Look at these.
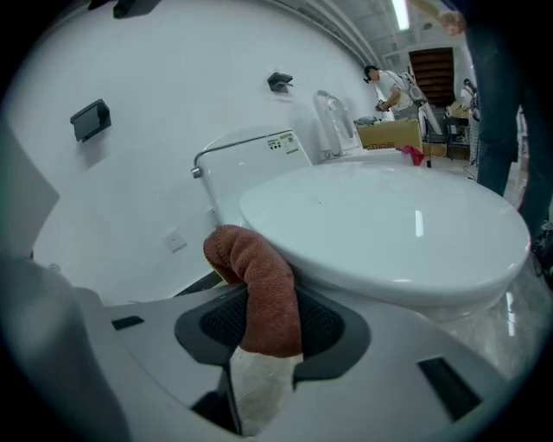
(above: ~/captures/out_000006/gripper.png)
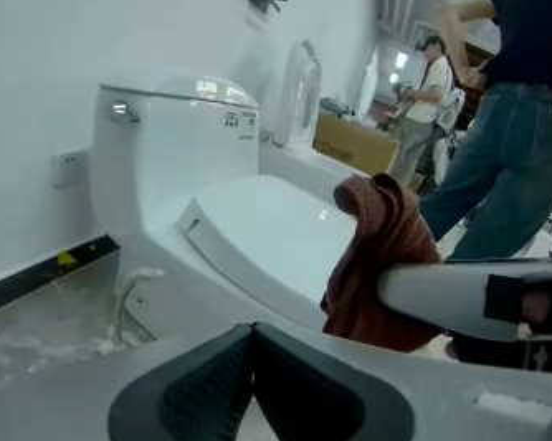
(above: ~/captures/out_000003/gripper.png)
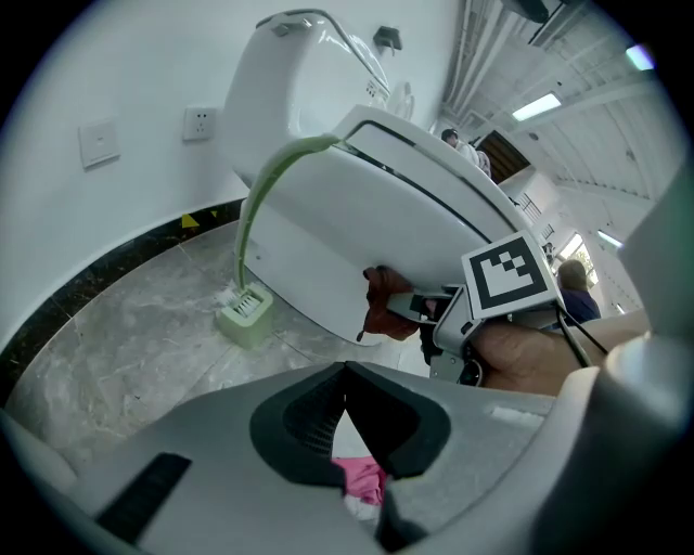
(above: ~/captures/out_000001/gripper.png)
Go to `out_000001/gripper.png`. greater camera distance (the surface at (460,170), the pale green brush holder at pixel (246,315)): The pale green brush holder at pixel (246,315)
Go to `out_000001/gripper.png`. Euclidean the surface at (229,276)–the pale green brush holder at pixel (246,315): 0.224m
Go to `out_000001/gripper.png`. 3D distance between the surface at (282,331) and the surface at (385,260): 0.312m
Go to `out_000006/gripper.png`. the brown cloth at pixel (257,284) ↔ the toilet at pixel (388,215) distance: 0.119m
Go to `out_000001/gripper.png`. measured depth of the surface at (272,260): 0.417m
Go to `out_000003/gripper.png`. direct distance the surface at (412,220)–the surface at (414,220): 0.002m
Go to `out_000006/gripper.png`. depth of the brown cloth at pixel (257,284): 0.084m
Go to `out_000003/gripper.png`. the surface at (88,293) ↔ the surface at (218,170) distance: 0.552m
